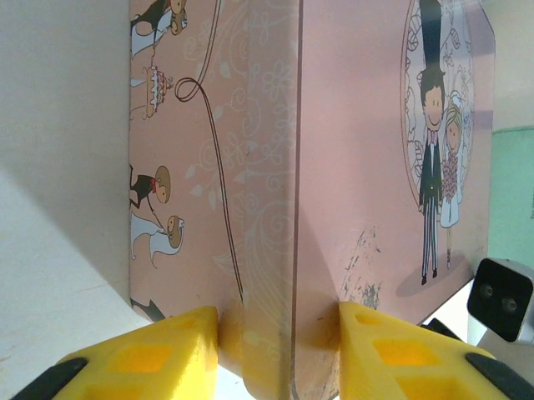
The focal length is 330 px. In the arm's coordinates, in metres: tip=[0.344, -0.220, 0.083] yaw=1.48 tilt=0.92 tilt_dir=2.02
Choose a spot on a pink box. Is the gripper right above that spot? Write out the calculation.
Pink box: at (289, 104)
Spot straight below the gripper: (272, 321)
Gap right in the picture ≈ -0.009 m (measured parallel to the ground, though from here the point appears right of the landing spot)
Gap up in the picture ≈ 0.057 m
Picture right, in the arm's axes = (cos(yaw), sin(yaw)) = (cos(1.48), sin(1.48)) = (0.091, 0.996)
Picture up, in the arm's axes = (-sin(yaw), cos(yaw)) = (-0.996, 0.091)
Move = gap right · picture right + gap up · picture up = -0.009 · (0.091, 0.996) + 0.057 · (-0.996, 0.091) = (-0.058, -0.004) m
Target = tip + move = (0.344, -0.220) + (-0.058, -0.004) = (0.286, -0.224) m
Length of the move = √((-0.058)² + (-0.004)²) = 0.058 m
Lined up (within 0.02 m)? 0.058 ≥ 0.02, so no
